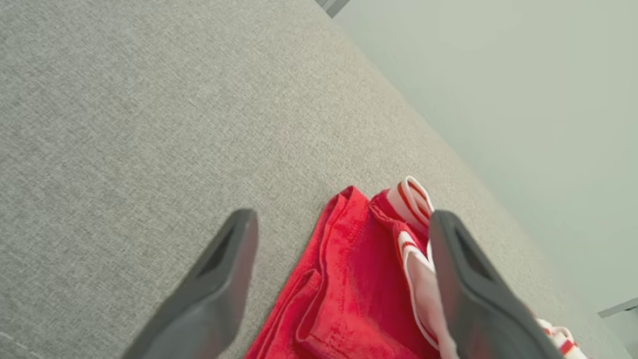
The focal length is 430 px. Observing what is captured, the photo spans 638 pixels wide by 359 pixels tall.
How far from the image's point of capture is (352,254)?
0.775ft

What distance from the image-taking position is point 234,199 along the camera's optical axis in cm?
22.1

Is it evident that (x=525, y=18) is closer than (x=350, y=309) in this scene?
No

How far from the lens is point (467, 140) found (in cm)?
85.0

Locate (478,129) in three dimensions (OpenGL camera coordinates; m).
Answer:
(0.313, 0.099, -0.833)

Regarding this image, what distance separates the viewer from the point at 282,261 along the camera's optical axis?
0.721 feet

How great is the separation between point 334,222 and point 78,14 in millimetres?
172

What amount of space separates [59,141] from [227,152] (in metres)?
0.08

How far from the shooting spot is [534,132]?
0.81m

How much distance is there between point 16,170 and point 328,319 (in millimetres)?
144

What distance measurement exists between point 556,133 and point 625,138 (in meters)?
0.12

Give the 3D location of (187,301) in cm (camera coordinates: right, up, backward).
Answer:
(-2.3, -2.2, -7.5)

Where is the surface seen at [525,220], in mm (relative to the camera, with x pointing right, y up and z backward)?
(445, -87, -899)

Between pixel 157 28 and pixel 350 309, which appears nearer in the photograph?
pixel 350 309

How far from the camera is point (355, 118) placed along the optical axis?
1.128ft

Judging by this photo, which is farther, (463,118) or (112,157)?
(463,118)

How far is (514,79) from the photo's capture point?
0.77 meters

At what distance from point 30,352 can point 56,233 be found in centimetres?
4.5

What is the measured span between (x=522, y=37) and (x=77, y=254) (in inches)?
30.68

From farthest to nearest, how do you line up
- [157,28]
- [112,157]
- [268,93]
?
[268,93] → [157,28] → [112,157]

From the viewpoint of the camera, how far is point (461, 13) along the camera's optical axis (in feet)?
2.46

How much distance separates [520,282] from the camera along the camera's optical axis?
400 millimetres

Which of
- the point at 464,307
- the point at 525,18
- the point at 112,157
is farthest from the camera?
the point at 525,18
